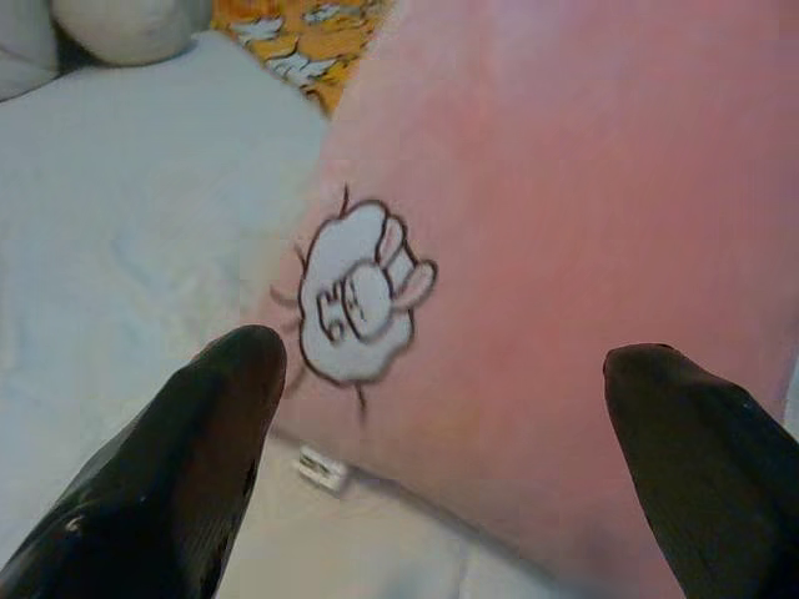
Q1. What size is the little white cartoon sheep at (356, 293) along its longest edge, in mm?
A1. 81 mm

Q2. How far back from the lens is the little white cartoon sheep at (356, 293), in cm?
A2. 22.3 cm

